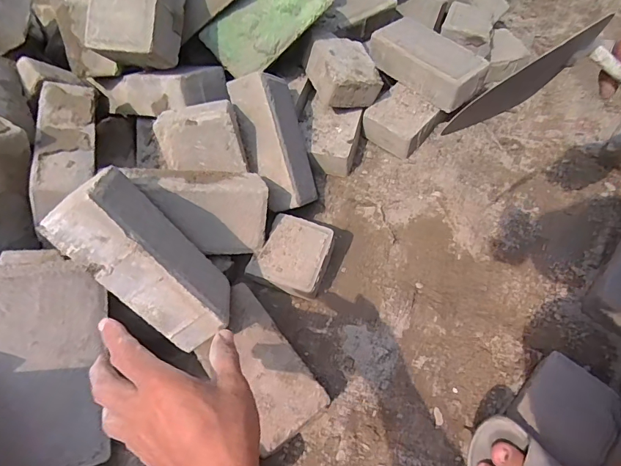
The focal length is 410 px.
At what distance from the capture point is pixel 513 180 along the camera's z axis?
0.72 metres

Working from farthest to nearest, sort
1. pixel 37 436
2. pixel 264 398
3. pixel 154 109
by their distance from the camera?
1. pixel 154 109
2. pixel 264 398
3. pixel 37 436

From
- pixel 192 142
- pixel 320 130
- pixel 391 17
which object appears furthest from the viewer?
pixel 391 17

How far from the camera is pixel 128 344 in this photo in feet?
0.99

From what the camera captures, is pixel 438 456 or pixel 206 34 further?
pixel 206 34

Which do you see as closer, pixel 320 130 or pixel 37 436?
pixel 37 436

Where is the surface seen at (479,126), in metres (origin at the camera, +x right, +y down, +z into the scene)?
(0.333, -0.208, 0.771)

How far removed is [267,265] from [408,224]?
0.834 ft

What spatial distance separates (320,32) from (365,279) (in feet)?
1.43

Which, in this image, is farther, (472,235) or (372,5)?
(372,5)

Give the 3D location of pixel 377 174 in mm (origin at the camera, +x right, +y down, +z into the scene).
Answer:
(125, -107, 737)

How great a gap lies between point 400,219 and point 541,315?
267 millimetres

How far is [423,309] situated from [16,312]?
0.50 meters

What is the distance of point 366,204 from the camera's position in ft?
2.33

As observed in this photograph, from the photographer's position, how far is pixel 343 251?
0.68m

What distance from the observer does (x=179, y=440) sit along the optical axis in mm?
271

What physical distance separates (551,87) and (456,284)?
50.5 cm

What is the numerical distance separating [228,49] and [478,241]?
1.666 feet

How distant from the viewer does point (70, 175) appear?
0.51 metres

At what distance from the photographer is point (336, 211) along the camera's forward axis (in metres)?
0.71

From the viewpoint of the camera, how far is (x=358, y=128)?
75.5 cm

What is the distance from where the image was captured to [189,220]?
1.788 ft

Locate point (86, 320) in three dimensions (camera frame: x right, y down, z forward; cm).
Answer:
(-22.9, 9.0, 44.6)
